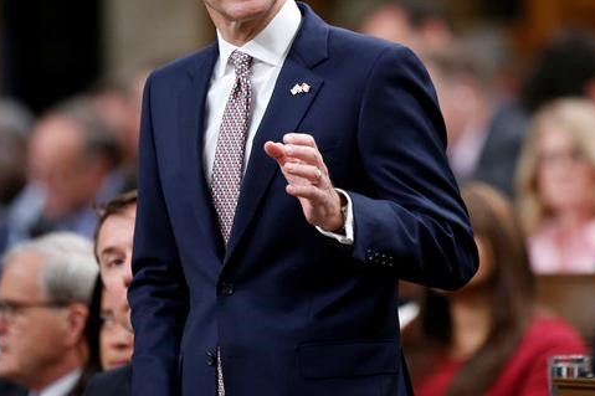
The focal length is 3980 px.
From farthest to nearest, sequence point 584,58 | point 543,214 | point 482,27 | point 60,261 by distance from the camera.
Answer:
point 482,27 → point 584,58 → point 543,214 → point 60,261

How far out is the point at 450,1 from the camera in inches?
1053

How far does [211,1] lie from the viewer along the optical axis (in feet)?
22.7

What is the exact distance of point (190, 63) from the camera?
722 cm

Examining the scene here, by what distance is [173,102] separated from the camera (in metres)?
7.14

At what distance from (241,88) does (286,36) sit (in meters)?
0.12

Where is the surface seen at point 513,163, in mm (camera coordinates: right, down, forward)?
(918, -148, 16938)

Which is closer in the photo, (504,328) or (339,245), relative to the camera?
(339,245)

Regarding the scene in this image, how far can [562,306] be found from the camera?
13.0 m

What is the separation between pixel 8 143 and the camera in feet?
63.8

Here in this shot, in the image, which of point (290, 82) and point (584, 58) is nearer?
point (290, 82)

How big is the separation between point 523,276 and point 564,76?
22.0ft

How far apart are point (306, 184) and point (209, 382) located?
2.52 feet

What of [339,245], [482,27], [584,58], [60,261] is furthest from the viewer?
[482,27]

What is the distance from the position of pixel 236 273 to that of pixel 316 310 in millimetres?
179

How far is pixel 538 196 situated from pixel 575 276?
2363 mm

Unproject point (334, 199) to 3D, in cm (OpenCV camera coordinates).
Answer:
(6, 0, 628)

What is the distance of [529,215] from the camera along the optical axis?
15.1 m

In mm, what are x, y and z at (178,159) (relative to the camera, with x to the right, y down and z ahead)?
(-210, -68, 7001)

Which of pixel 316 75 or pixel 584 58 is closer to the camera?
pixel 316 75

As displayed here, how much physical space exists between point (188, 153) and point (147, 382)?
16.1 inches

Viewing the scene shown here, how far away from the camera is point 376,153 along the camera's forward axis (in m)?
6.65

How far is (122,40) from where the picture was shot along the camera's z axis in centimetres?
2657
